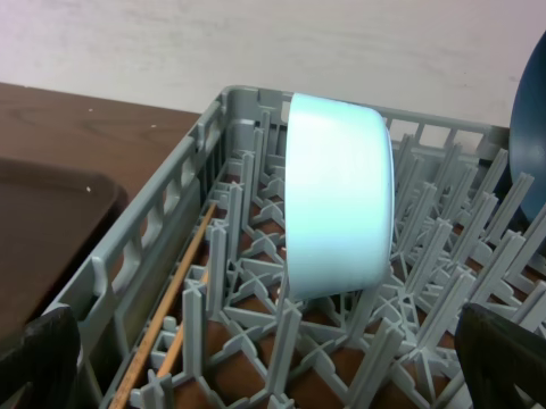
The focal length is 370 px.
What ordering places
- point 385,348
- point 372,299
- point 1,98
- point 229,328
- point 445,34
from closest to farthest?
point 385,348 < point 372,299 < point 229,328 < point 445,34 < point 1,98

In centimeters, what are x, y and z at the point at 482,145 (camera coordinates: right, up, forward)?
(25.2, 7.0, 44.4)

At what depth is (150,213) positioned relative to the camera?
0.853ft

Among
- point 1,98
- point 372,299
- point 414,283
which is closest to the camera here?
point 372,299

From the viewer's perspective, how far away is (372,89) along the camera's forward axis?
22.23 inches

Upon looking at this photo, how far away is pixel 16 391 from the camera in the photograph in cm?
6.8

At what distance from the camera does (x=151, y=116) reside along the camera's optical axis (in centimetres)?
58.5

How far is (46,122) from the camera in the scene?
527 millimetres

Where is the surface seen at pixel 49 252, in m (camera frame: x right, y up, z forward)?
(-0.196, -0.042, 0.319)

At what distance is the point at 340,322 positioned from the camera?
28.6 centimetres

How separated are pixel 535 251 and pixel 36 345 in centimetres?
42.5

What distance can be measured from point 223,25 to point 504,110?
0.443 m

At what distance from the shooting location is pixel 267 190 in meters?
0.420

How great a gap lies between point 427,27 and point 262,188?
1.086ft

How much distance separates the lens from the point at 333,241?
0.533ft

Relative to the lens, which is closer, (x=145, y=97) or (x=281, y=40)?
(x=281, y=40)

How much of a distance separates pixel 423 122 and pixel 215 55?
1.058ft

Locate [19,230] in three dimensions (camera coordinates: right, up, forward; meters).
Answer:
(-0.235, -0.024, 0.337)

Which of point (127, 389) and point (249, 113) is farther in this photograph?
point (249, 113)

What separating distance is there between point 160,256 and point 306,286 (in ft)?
0.462

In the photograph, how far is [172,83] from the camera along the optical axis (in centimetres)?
59.5

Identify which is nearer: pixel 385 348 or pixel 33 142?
pixel 385 348

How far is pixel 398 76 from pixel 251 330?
45.2 cm
